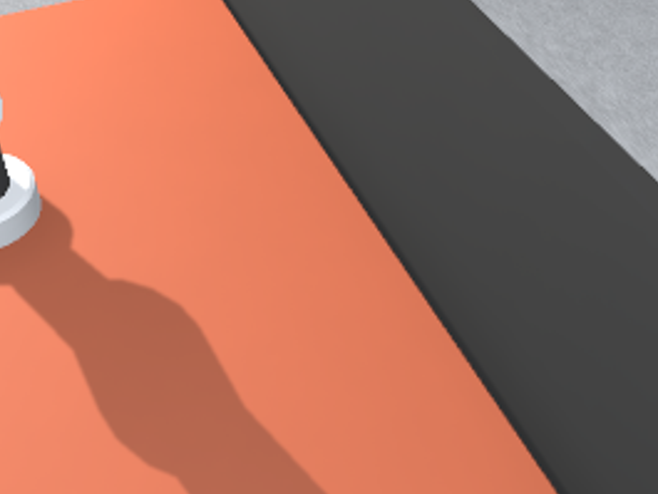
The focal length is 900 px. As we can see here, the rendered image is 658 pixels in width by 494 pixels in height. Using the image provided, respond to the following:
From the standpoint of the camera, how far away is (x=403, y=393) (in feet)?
2.216

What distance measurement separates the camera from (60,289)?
0.734 m

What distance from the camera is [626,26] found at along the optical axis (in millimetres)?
2119

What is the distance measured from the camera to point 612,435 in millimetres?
568

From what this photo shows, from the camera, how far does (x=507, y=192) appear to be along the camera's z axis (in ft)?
1.940
